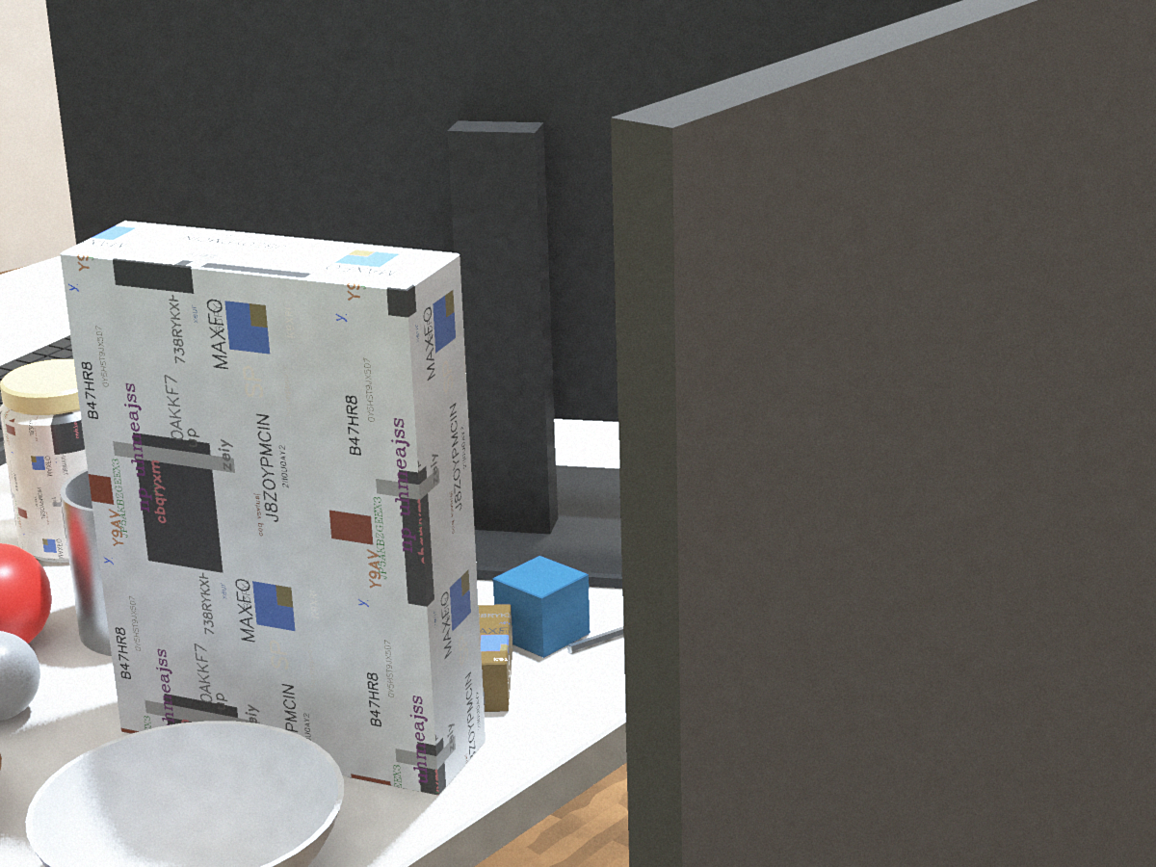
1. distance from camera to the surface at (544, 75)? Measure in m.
The distance from the camera to the surface at (544, 75) comes out to 1.306 m.
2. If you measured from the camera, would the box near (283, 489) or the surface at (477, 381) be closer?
Looking at the box near (283, 489) and the surface at (477, 381), what sits nearer the lens is the box near (283, 489).
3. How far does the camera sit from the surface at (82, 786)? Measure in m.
Measured from the camera, the surface at (82, 786) is 1.072 m away.
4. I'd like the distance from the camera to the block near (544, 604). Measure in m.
From the viewpoint of this photo, the block near (544, 604) is 1.248 m away.
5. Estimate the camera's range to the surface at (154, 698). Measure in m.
Relative to the camera, the surface at (154, 698) sits at a depth of 1.175 m.
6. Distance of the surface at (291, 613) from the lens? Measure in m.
As far as I can tell, the surface at (291, 613) is 1.115 m from the camera.
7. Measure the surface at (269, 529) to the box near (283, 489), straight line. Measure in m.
Measured point to point, the surface at (269, 529) and the box near (283, 489) are 0.026 m apart.
